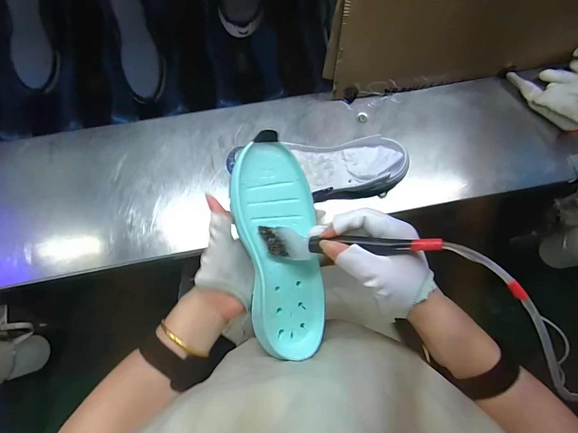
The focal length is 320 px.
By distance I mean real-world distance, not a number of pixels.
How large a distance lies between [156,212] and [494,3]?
64.1 centimetres

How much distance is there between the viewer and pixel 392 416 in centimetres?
21.6

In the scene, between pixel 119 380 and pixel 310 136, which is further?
pixel 310 136

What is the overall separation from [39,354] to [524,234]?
95.2 cm

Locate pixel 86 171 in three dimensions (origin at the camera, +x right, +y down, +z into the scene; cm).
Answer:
(-32.2, -7.1, 52.4)

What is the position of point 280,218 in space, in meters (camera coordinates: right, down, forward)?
(-0.009, 0.003, 0.343)

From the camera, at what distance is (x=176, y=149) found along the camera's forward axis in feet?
1.733

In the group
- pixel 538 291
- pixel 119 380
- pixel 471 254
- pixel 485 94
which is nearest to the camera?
pixel 471 254

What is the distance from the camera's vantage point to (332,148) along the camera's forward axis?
0.507 m

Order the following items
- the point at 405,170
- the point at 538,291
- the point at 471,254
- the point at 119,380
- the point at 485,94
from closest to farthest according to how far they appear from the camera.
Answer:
the point at 471,254 → the point at 119,380 → the point at 405,170 → the point at 485,94 → the point at 538,291

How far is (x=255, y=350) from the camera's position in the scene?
347 mm

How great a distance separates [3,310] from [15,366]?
0.098 m

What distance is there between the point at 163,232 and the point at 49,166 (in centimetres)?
21.5

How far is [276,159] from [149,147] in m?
0.296

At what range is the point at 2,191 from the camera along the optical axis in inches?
20.38

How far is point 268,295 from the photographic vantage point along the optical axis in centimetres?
32.8

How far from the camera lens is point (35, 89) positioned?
0.605 metres

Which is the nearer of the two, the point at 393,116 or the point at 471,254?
the point at 471,254

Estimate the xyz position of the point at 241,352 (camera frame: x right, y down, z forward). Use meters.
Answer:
(-0.051, 0.149, 0.351)

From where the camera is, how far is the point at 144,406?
292mm

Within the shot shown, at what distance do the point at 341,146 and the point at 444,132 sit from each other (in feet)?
0.605

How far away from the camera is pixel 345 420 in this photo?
8.12 inches

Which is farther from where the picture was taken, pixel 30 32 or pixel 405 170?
pixel 30 32
